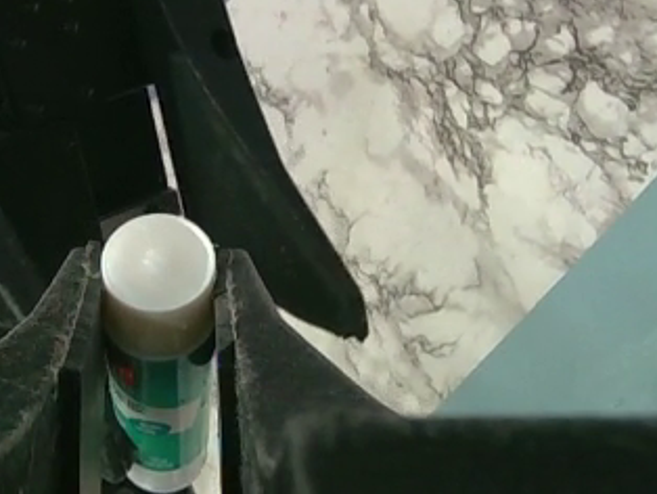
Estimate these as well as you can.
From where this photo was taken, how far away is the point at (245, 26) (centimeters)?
72.2 centimeters

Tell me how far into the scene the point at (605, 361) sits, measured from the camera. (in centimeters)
43.2 centimeters

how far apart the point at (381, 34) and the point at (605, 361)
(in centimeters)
28.8 centimeters

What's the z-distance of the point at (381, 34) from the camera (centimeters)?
60.4 centimeters

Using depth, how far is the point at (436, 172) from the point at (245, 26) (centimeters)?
27.8 centimeters

